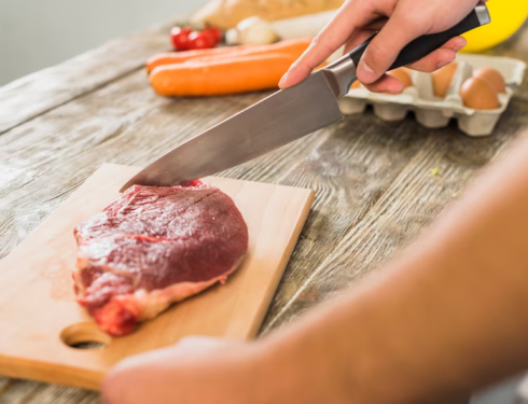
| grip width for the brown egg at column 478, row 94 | 4 centimeters |
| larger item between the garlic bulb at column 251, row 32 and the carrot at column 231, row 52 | the carrot |
